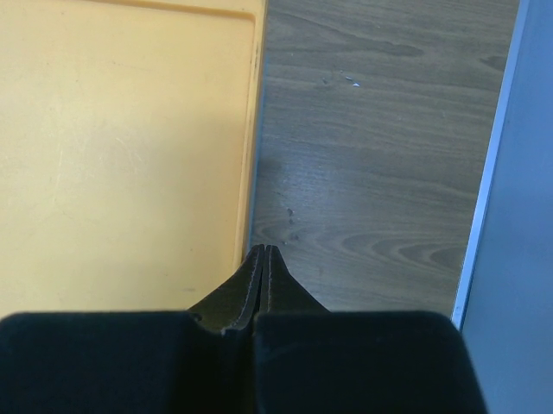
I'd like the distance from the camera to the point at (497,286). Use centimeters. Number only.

28.3

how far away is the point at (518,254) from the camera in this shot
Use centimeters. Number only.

26.9

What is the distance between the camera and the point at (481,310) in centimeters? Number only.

29.6

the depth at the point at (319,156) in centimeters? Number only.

27.7

